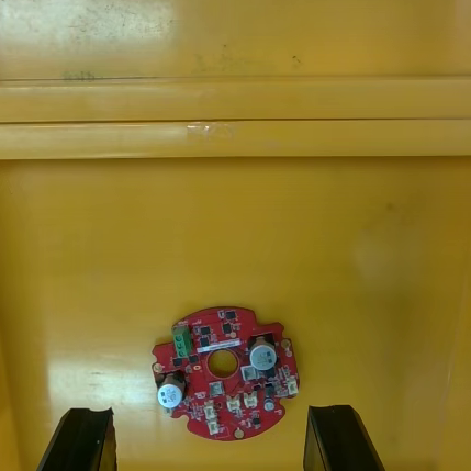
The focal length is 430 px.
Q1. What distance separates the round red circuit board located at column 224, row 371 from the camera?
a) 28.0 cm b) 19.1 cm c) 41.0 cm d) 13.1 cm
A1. a

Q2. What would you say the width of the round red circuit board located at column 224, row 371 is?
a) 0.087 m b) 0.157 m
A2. a

